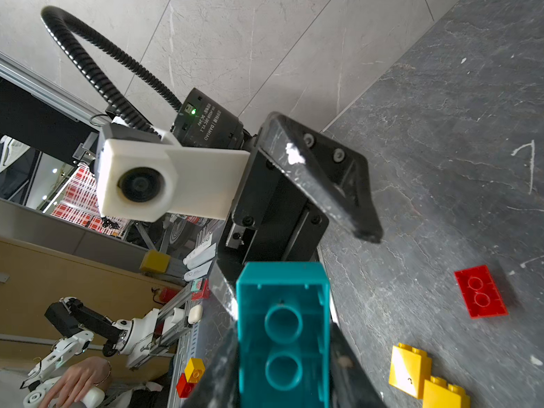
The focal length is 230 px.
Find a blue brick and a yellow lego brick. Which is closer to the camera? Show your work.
Blue brick: pixel (280, 290), depth: about 7.7 cm
Yellow lego brick: pixel (433, 392), depth: about 23.6 cm
Depths: 7.7 < 23.6
Answer: blue brick
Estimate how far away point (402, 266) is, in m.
0.341
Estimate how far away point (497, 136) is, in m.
0.320
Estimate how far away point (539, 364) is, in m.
0.216
